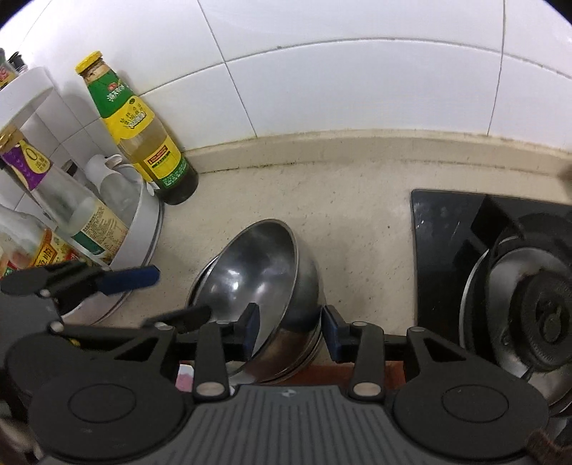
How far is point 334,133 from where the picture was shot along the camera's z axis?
1.055 ft

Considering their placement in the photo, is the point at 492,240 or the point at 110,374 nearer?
the point at 110,374

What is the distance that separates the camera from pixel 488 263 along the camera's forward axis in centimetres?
17.2

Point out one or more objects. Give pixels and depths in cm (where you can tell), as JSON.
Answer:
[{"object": "top bowl", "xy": [257, 272]}, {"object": "black gas stove", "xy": [501, 272], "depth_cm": 20.4}]

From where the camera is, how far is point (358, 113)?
0.293 meters

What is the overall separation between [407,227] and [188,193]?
313 millimetres

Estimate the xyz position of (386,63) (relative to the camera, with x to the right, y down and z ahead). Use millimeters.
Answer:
(109, -201, 225)

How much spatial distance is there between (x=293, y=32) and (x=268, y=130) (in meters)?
0.148

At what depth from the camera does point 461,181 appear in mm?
283

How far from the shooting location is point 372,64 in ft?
0.758

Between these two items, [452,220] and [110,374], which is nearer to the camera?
[110,374]

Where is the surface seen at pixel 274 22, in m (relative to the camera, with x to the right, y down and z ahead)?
(-0.014, -0.237, 0.206)

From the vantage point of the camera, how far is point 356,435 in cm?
4.2

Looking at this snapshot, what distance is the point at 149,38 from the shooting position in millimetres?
222

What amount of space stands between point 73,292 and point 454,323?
31.8 centimetres

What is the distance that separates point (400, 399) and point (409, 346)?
1.15 inches

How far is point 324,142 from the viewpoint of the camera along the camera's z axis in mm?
328
